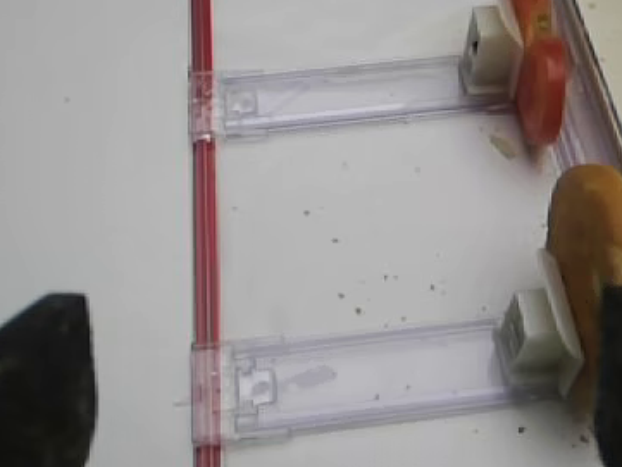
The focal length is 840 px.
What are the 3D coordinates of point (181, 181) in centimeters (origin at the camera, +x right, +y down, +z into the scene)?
(-5.9, -2.4, 38.5)

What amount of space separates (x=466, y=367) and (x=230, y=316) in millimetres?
97

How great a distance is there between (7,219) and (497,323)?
21.6 cm

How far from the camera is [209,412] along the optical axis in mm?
335

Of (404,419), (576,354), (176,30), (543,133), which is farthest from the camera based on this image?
(176,30)

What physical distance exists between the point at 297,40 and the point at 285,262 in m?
0.124

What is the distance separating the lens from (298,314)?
0.352 metres

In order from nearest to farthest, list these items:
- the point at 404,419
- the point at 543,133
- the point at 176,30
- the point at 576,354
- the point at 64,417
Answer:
the point at 64,417
the point at 576,354
the point at 404,419
the point at 543,133
the point at 176,30

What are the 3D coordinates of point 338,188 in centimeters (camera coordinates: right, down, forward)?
(1.2, -2.0, 37.9)

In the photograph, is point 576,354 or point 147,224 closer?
point 576,354

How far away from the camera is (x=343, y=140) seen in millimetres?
391

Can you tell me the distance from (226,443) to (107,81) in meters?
0.188

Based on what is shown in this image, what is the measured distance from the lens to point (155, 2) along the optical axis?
438mm

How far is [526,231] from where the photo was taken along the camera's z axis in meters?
0.364

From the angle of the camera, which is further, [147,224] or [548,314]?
[147,224]

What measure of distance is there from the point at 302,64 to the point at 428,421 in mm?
183

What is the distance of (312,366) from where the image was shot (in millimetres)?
341

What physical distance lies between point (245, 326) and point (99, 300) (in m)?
0.063

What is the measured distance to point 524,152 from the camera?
0.383m

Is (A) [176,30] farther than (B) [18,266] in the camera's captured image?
Yes

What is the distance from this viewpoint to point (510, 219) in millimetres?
368

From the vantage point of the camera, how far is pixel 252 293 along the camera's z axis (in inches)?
14.07

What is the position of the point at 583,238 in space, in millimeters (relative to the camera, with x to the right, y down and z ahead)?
(91, 2, 281)
